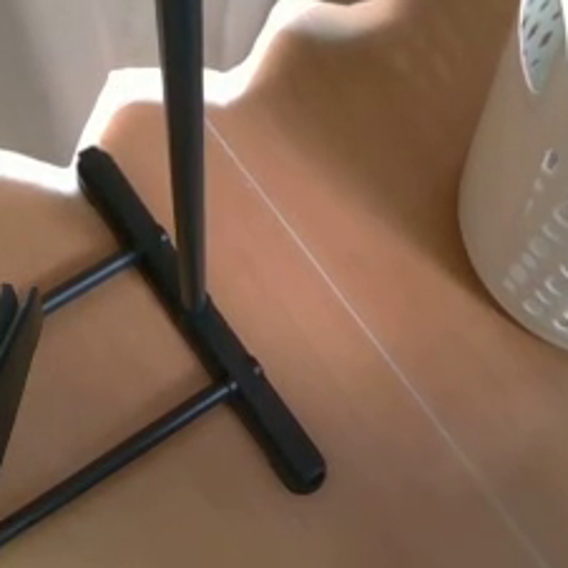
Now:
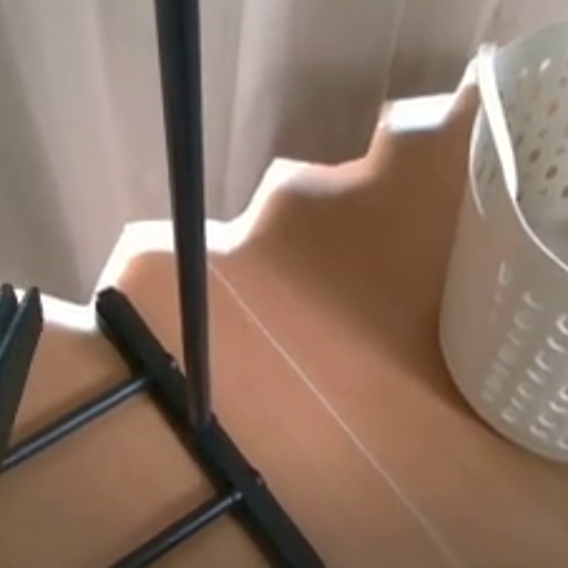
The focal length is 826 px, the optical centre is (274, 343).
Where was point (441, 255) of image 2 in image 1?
[465, 115]
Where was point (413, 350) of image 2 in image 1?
[427, 222]
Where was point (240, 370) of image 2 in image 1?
[238, 244]
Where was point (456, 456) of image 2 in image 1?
[469, 344]
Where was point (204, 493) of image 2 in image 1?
[198, 381]
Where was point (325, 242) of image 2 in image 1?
[336, 96]
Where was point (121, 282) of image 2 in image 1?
[105, 140]
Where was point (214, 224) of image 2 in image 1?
[211, 72]
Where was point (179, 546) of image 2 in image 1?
[172, 437]
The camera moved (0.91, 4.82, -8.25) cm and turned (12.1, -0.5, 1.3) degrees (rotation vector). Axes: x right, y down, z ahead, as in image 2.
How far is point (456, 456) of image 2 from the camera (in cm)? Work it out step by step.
In image 1: (469, 344)
Lens distortion: small
Corrected for the turn = (469, 344) rotated by (-12.1, 0.5, -1.3) degrees = (483, 517)
Parallax in y = 517 - 456 = 61 px
Pixels from centre = 517 - 343 = 174 px
Depth = (focal length * move down - pixels from centre * move ahead) / parallax = (826 * 4.82 - 174 * (-8.25)) / 61 = (3981.32 - (-1435.5)) / 61 = 5416.82 / 61 = 88.8 cm
